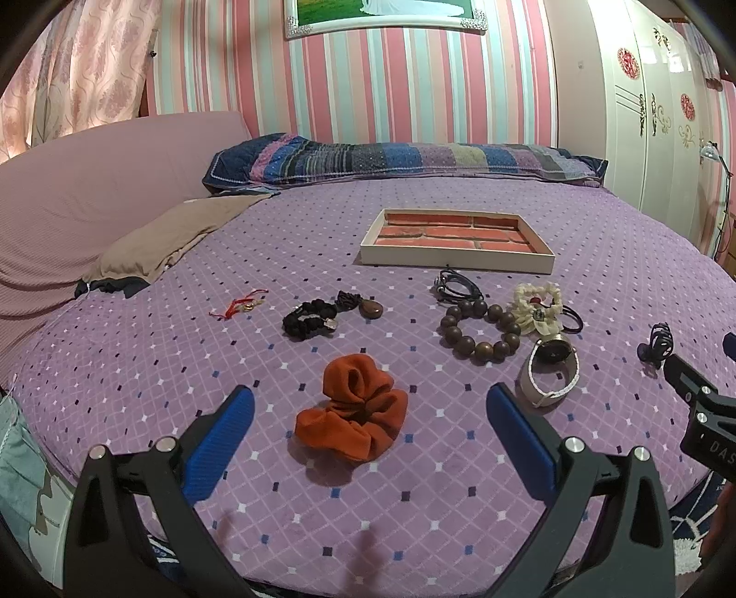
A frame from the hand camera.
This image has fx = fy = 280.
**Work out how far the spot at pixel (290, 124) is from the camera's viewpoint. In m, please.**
1.7m.

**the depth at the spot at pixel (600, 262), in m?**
0.4m.

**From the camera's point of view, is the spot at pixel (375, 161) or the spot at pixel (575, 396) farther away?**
The spot at pixel (375, 161).

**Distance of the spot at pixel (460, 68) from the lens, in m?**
1.4m.

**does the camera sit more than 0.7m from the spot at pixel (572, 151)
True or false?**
True.

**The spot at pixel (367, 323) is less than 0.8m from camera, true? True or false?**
True.

